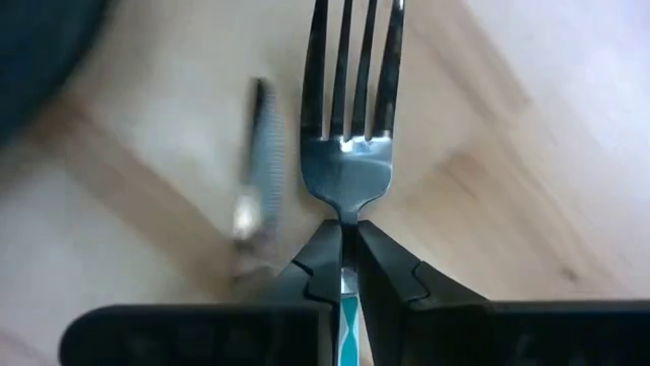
What's the distance from my viewpoint to the fork at (x=350, y=168)?
A. 10.3 cm
B. 4.8 cm
A
Give the 3D distance separating the spot at pixel (x=258, y=160) and the fork at (x=350, y=168).
A. 6.1 cm
B. 2.9 cm
C. 12.6 cm
B
If I'm looking through this camera, how far away is the spot at pixel (x=293, y=202)?
A. 10.7 cm
B. 23.4 cm
A
Please tell me the depth of the spot at pixel (x=131, y=336) as seen from the camera.
A. 3.3 cm
B. 10.1 cm
C. 4.8 cm
D. 7.0 cm
A
What's the depth of the spot at pixel (x=269, y=159) in this frame?
A. 10.4 cm
B. 7.2 cm
A
What is the distance between the camera and the spot at pixel (x=427, y=110)?
A. 6.6 cm
B. 10.4 cm
C. 16.4 cm
B
What's the range from the camera to the spot at pixel (x=562, y=203)?
A. 8.2 cm
B. 11.6 cm
B
